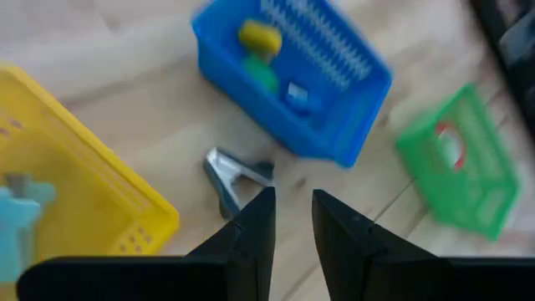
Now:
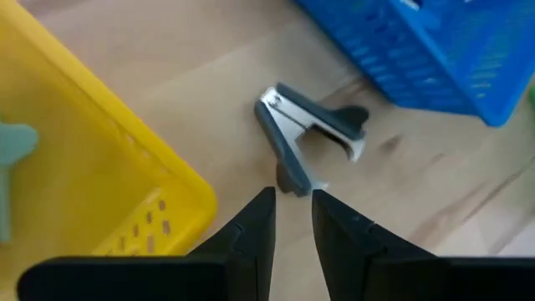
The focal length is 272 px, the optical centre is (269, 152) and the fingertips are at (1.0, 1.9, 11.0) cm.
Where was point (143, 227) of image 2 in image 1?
[128, 245]
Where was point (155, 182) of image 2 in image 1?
[134, 217]
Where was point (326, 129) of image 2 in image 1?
[249, 176]
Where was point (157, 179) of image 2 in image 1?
[135, 214]
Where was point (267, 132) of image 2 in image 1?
[211, 179]
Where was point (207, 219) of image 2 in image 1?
[174, 231]
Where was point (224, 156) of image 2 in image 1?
[182, 198]
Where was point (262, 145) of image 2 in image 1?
[208, 189]
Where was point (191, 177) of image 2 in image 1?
[165, 206]
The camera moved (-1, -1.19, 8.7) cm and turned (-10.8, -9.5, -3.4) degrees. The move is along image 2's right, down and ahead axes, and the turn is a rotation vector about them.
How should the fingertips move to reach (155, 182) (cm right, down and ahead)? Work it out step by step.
Match in image 1: (134, 217)
Lens distortion: small
With the camera's turn undone = (134, 217) rotated by (10.8, 9.5, 3.4) degrees = (187, 156)
Parallax in x = 187 - 155 = 32 px
Pixels from centre = 187 - 269 = -82 px
Depth = (focal length * move right - pixels from centre * move ahead) / parallax = (272 * (-1) - (-82) * 8.7) / 32 = (-272 - (-713.4)) / 32 = 441.4 / 32 = 13.8 cm
Right of the camera = (x - centre x) * depth / focal length = (155 - 269) * 13.8 / 272 = -5.8 cm
Down from the camera = (y - centre y) * depth / focal length = (182 - 152) * 13.8 / 272 = 1.5 cm
Offset = (right, down, depth) - fingertips = (-5.8, 1.5, 13.8) - (1.0, 1.9, 11.0) = (-6.8, -0.4, 2.8) cm
Is that point where the fingertips would close? no
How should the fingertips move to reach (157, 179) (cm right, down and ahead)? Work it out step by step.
Match in image 1: (135, 214)
Lens distortion: small
With the camera's turn undone = (135, 214) rotated by (10.8, 9.5, 3.4) degrees = (188, 153)
Parallax in x = 188 - 157 = 31 px
Pixels from centre = 188 - 269 = -81 px
Depth = (focal length * move right - pixels from centre * move ahead) / parallax = (272 * (-1) - (-81) * 8.7) / 31 = (-272 - (-704.7)) / 31 = 432.7 / 31 = 14.0 cm
Right of the camera = (x - centre x) * depth / focal length = (157 - 269) * 14.0 / 272 = -5.8 cm
Down from the camera = (y - centre y) * depth / focal length = (179 - 152) * 14.0 / 272 = 1.4 cm
Offset = (right, down, depth) - fingertips = (-5.8, 1.4, 14.0) - (1.0, 1.9, 11.0) = (-6.8, -0.5, 3.0) cm
Is that point where the fingertips would close? no
